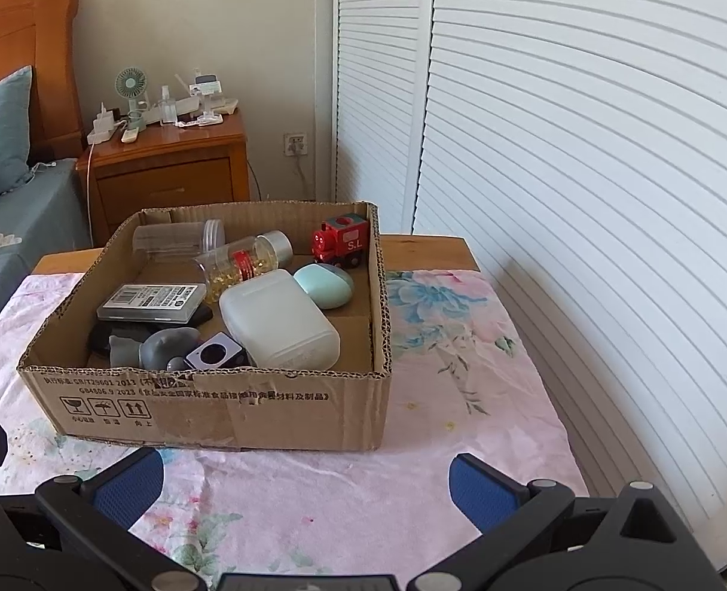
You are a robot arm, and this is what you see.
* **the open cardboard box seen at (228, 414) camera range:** 26.1 cm
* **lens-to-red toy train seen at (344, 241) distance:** 43.1 cm
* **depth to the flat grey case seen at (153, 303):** 34.7 cm
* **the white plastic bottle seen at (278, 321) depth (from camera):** 31.5 cm
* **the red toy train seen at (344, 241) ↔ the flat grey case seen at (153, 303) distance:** 18.8 cm
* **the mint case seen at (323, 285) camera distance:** 38.9 cm
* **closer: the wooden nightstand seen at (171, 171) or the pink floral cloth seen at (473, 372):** the pink floral cloth
